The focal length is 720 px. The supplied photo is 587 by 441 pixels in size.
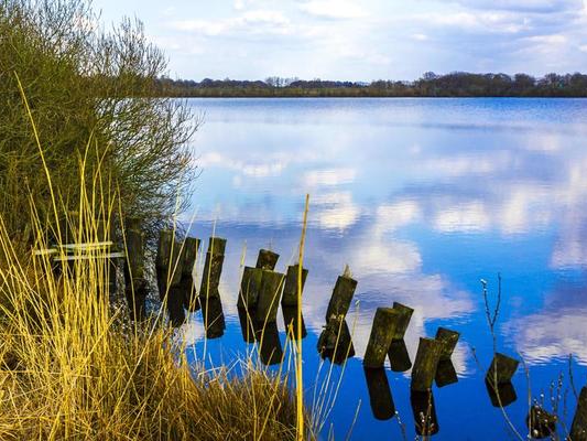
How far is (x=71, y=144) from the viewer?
12.1 metres

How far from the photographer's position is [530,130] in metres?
58.2

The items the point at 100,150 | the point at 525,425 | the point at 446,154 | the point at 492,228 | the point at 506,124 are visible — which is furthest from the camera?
the point at 506,124

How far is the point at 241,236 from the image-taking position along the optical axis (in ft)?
62.4

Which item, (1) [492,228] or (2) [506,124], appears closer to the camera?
(1) [492,228]

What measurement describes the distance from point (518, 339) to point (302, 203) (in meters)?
14.1

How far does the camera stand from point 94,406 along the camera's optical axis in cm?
453

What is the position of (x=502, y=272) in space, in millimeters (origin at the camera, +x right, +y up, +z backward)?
(4421, -1105, -15263)

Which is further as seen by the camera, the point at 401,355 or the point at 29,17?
the point at 29,17

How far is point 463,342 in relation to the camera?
10651mm

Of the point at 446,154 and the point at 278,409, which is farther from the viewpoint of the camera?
the point at 446,154

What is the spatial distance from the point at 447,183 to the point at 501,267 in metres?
14.8

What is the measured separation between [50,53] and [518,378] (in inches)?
366

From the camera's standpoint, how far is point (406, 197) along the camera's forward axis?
26.5m

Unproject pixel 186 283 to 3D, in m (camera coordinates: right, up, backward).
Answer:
(-2.00, -1.18, -13.52)

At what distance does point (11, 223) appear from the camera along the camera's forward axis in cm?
980

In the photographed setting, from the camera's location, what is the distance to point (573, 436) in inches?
259

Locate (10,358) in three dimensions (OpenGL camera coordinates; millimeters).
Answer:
(-2387, -1166, -6103)

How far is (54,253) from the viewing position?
1185cm

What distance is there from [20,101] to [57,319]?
290 inches

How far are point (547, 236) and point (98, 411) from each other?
17153mm

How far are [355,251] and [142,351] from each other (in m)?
12.4

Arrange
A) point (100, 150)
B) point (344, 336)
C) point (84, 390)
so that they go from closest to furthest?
1. point (84, 390)
2. point (344, 336)
3. point (100, 150)
